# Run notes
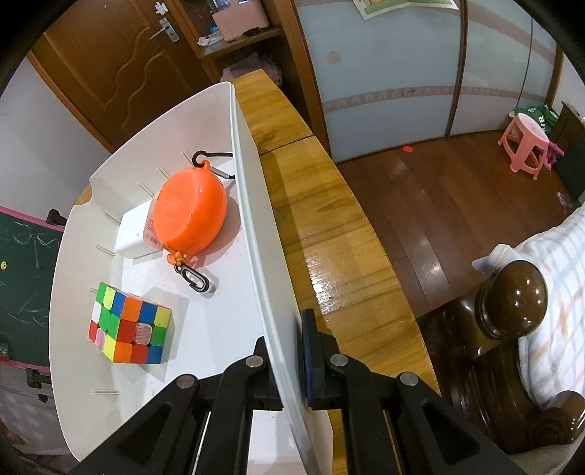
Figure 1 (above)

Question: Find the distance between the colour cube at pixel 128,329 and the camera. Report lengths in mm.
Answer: around 130 millimetres

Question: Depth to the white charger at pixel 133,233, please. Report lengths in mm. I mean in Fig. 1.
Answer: around 184 millimetres

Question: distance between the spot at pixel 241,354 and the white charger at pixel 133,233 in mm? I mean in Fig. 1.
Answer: around 161 millimetres

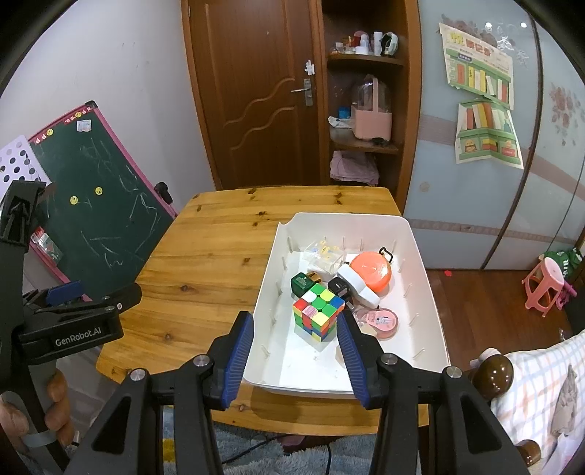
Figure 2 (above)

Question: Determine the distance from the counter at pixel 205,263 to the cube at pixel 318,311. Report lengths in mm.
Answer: around 293 millimetres

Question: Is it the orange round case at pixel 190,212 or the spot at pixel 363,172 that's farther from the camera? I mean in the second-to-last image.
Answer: the spot at pixel 363,172

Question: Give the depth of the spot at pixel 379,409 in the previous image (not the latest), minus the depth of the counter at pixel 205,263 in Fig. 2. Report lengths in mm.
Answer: -420 millimetres

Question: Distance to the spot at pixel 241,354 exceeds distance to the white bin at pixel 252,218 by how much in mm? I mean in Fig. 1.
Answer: around 60 millimetres

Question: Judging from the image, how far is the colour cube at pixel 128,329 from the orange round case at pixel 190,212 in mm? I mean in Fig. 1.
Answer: around 103 millimetres

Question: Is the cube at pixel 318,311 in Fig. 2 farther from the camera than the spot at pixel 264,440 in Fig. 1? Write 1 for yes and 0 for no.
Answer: 1

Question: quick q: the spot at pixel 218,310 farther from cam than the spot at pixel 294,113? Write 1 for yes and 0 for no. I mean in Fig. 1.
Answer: 0

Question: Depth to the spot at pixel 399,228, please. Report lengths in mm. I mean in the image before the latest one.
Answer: around 839 millimetres

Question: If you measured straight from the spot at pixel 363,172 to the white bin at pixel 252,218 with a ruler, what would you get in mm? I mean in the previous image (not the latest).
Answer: around 1023 millimetres

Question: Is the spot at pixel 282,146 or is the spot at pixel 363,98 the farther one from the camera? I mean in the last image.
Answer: the spot at pixel 282,146

